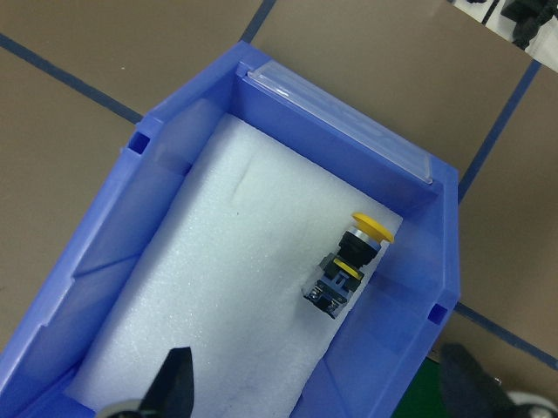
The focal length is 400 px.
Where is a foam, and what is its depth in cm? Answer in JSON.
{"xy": [256, 215], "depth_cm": 32.9}
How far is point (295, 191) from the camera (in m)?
0.332
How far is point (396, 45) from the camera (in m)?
0.366
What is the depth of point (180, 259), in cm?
32.4
